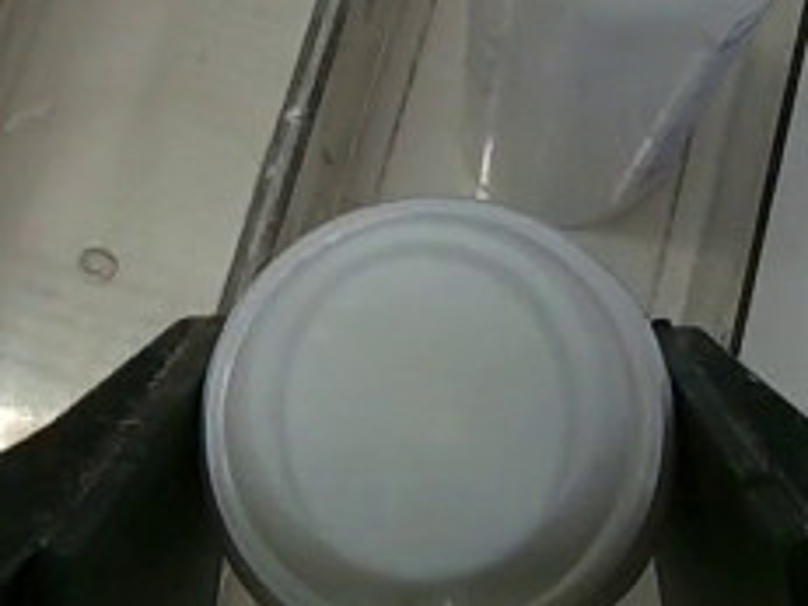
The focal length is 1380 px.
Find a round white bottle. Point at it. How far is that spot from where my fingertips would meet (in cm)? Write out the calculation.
Where the fingertips would meet: at (435, 352), depth: about 14.9 cm
Round white bottle: at (435, 383), depth: about 10.6 cm
Forward = object depth - fingertip depth = 10.6 - 14.9 = -4.3 cm
Right of the fingertips: about 0.0 cm
Down from the fingertips: about -0.4 cm
Distance = sqrt(forward^2 + right^2 + down^2) = sqrt((-4.3)^2 + 0.0^2 + (-0.4)^2) = 4.3 cm
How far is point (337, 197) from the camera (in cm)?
28.0
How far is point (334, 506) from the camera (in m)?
0.10
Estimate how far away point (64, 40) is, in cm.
29.3
